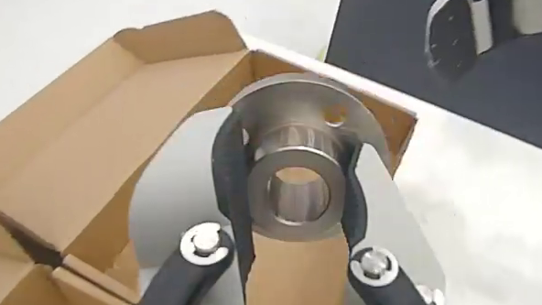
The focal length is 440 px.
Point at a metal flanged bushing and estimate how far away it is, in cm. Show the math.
Location: (306, 129)
Opposite edges: (301, 74), (329, 234)
Size in pixels = √((329 - 301)² + (234 - 74)²) = 162 px
Real size ≈ 4.9 cm
Depth = focal length × real size / size in pixels = 440 × 4.9 / 162 = 13.3 cm
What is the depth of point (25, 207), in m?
0.43
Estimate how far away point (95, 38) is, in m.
1.66
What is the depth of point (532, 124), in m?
1.21
